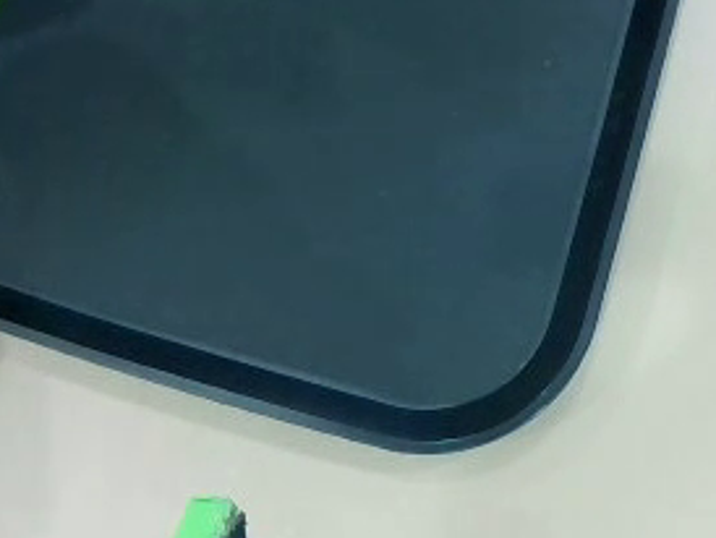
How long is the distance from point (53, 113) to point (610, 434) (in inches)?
9.39

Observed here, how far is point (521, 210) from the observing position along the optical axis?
32.8cm

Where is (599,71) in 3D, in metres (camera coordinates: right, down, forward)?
(0.086, -0.072, 0.327)

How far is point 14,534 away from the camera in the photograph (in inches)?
13.57

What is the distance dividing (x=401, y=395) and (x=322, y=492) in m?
0.046

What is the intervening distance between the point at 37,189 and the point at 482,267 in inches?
6.62

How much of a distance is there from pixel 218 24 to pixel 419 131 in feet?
0.279

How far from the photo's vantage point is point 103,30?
0.342 meters

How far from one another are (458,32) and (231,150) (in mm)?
92

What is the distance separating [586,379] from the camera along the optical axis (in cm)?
32.9

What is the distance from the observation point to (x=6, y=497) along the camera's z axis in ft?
1.132

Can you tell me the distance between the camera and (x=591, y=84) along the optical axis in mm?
327

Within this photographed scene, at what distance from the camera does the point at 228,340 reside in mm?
336

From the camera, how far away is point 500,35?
0.330 m

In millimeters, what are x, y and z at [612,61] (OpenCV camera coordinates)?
(91, -76, 327)

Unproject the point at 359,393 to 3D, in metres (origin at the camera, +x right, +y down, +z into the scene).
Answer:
(0.000, 0.044, 0.331)

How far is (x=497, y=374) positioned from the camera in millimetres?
328

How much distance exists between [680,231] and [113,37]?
223mm
